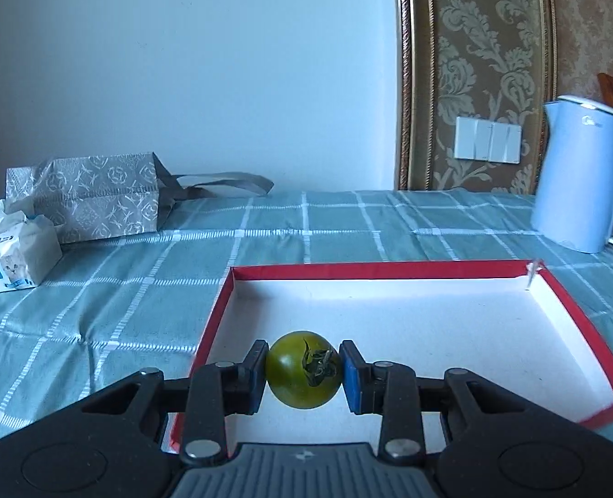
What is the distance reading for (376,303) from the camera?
0.30 meters

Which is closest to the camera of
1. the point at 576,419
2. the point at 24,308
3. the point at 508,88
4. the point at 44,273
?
the point at 576,419

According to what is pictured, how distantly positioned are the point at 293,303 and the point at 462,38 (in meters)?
0.63

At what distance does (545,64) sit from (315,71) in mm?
532

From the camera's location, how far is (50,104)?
60.7cm

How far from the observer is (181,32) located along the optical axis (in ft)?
1.87

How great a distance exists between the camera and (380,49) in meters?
0.58

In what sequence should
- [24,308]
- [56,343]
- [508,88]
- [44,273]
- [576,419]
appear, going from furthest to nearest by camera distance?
[508,88]
[44,273]
[24,308]
[56,343]
[576,419]

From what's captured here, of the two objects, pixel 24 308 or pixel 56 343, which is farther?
pixel 24 308

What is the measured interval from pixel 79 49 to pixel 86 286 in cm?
61.7

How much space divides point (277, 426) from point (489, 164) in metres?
0.70

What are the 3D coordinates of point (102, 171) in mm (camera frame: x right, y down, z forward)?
(-292, -115, 420)

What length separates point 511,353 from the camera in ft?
0.78

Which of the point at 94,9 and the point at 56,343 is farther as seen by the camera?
the point at 94,9

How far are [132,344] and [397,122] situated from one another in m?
0.58

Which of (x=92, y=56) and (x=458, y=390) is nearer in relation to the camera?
(x=458, y=390)

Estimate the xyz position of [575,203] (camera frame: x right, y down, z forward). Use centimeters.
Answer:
(40.3, -7.5, 39.0)

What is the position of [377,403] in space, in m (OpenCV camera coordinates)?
(0.022, 0.047, 0.094)

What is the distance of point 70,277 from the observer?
36.0 cm

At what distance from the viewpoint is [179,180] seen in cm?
54.3

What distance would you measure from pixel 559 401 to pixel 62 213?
636 millimetres

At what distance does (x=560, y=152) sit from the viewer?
1.312 ft

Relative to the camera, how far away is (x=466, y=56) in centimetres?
55.8
